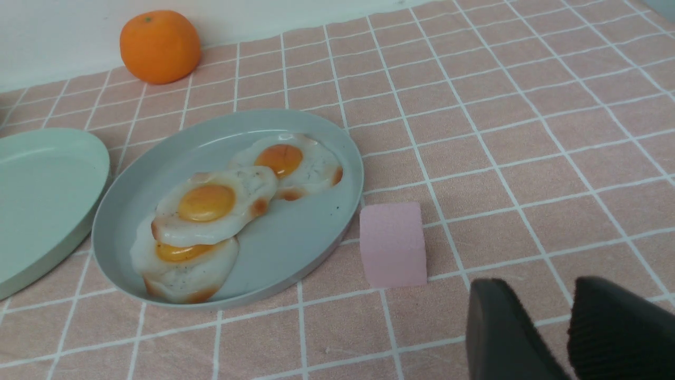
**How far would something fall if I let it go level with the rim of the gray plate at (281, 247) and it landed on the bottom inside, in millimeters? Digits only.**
16

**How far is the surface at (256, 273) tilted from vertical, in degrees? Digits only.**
89

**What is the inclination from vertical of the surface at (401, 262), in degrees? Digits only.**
0

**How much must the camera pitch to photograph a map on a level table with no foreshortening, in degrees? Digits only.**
47

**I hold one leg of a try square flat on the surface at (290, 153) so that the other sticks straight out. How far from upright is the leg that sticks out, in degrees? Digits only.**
6

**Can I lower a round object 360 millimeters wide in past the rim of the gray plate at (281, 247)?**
No.

